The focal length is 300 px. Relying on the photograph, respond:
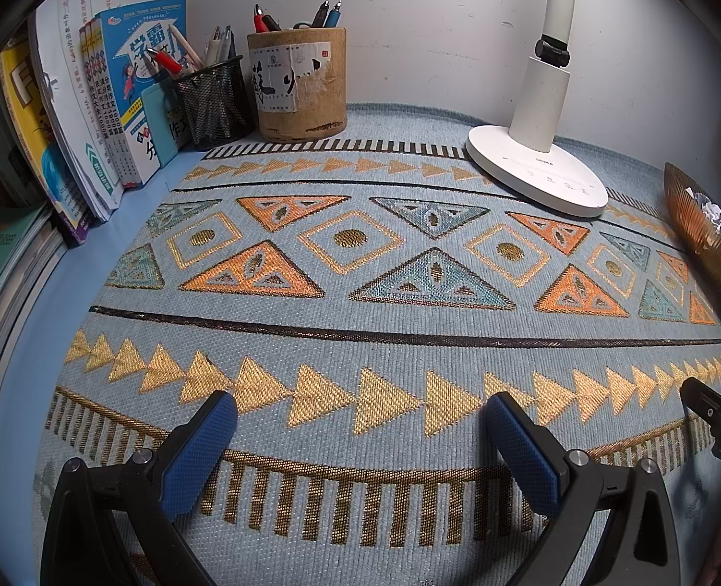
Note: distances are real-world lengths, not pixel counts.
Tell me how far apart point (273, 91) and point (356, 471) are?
0.971ft

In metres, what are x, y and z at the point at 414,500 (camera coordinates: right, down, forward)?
(0.020, 0.076, 0.088)

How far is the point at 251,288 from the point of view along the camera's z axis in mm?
149

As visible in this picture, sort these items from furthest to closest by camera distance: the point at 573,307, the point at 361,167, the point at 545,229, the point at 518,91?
the point at 518,91 → the point at 361,167 → the point at 545,229 → the point at 573,307

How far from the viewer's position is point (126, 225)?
19.7 centimetres

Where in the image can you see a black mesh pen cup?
[213, 103]

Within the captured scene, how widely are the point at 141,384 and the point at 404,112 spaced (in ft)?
1.201

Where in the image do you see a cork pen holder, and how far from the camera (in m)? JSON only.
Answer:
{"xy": [297, 84], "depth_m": 0.216}

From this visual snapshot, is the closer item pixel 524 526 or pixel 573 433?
pixel 524 526

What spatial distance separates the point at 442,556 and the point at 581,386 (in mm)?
103

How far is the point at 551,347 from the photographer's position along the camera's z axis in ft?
0.416

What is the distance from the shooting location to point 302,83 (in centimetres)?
21.6

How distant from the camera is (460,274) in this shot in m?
0.156

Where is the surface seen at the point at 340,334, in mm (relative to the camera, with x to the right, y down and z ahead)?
(-9, 19, 133)

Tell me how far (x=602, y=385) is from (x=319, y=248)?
177 millimetres

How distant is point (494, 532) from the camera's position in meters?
0.076

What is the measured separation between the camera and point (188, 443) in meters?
0.068

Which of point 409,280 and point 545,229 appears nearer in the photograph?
point 409,280

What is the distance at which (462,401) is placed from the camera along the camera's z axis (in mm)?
113
